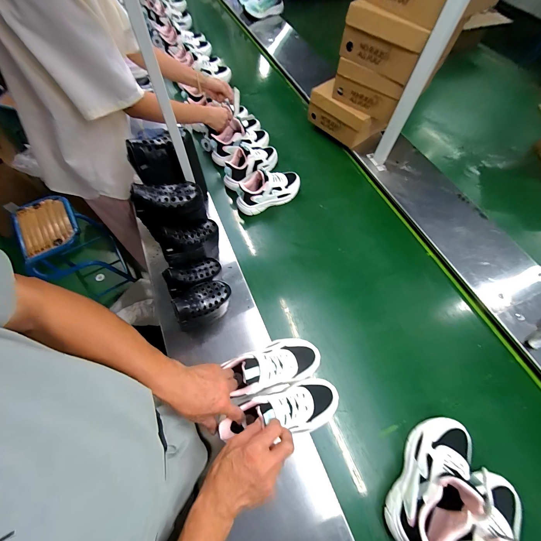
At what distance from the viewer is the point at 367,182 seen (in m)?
0.87

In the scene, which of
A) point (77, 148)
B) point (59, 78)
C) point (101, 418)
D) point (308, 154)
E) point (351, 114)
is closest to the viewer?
point (101, 418)

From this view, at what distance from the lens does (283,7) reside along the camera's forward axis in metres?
1.47

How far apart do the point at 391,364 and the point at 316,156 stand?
776mm

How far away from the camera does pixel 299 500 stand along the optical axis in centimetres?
46.5

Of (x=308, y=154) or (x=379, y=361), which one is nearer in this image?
(x=379, y=361)

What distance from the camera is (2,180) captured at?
133.4 cm

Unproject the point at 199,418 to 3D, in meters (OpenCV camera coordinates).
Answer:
(-0.114, 0.239, 0.392)

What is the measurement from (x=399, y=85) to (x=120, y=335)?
94.5 cm

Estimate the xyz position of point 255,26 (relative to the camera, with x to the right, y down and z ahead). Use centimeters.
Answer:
(-9.1, -146.0, 144.7)

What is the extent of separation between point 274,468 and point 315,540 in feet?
0.74

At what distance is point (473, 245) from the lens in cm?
70.4

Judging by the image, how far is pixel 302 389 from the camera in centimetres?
48.6

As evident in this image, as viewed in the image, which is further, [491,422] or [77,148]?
[77,148]

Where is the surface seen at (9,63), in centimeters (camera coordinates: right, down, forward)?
(-53.9, -42.8, 50.1)

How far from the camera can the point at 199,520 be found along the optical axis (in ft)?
1.00

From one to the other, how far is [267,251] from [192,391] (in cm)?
46.4

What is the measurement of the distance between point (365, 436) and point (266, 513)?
0.25m

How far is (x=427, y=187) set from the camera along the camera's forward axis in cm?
81.1

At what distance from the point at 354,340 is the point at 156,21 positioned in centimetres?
196.0

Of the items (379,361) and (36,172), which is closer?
(379,361)

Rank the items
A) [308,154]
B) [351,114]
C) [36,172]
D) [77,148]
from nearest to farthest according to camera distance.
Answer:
[77,148]
[351,114]
[308,154]
[36,172]

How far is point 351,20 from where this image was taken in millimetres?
655
